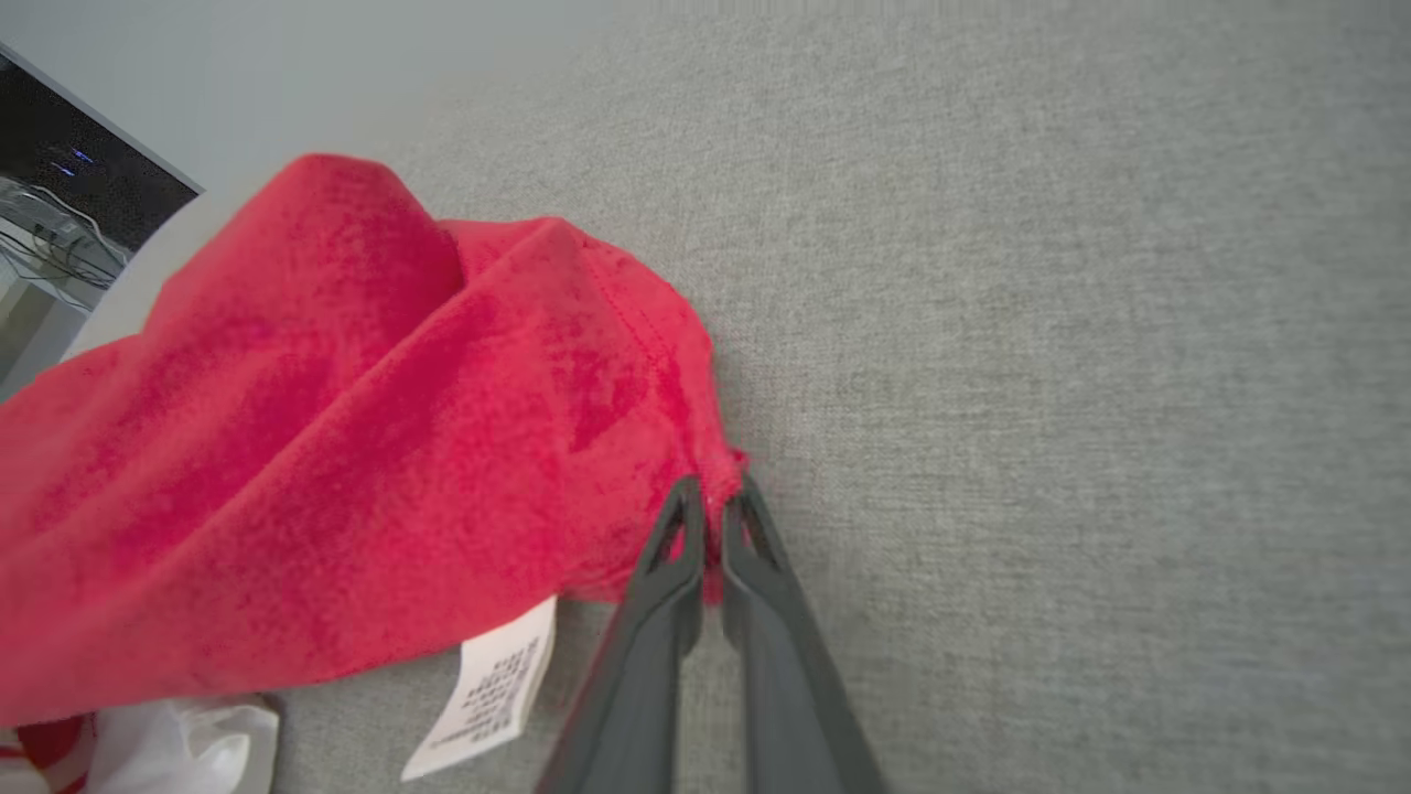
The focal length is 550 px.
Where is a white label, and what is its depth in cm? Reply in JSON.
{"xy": [507, 654], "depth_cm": 10.5}
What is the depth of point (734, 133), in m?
0.172
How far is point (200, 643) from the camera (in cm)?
11.7
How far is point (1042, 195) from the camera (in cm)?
12.1
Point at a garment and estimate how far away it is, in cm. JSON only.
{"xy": [384, 437], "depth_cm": 11.9}
